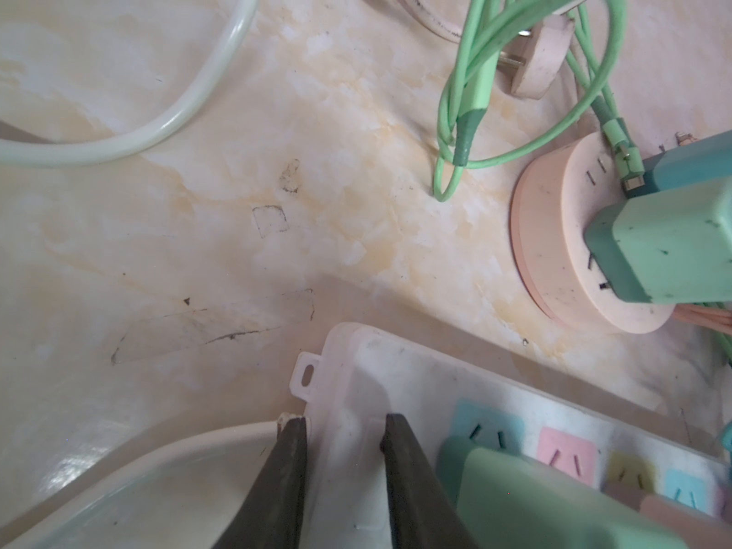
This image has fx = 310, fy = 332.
the point at (646,464) distance from lens: 0.15 m.
the point at (678,343) distance from lens: 0.23 m.
the point at (171,439) distance from lens: 0.10 m.
the point at (298,454) distance from lens: 0.08 m.
